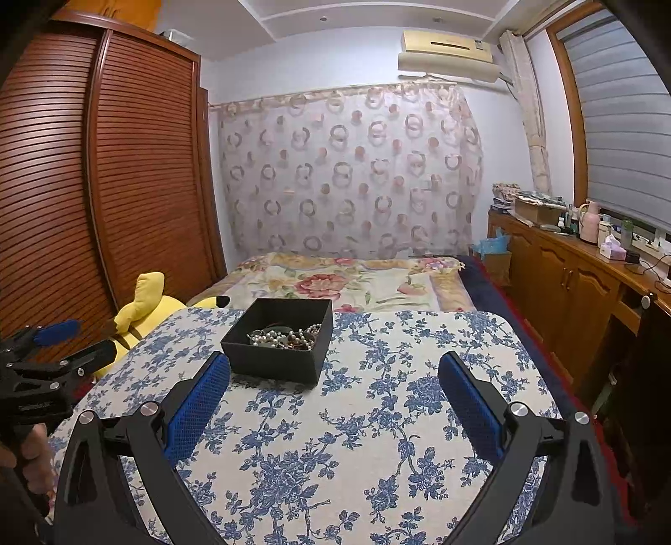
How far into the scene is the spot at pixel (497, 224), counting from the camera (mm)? Maybe 1825 mm.
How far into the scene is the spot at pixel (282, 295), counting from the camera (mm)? Maybe 1200 mm.
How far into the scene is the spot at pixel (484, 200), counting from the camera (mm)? Maybe 1943 mm.
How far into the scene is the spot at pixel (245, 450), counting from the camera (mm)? Maybe 220 mm.
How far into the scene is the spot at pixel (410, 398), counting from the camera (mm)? Maybe 275 mm.
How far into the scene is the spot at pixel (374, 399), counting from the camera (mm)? Maybe 281 mm.
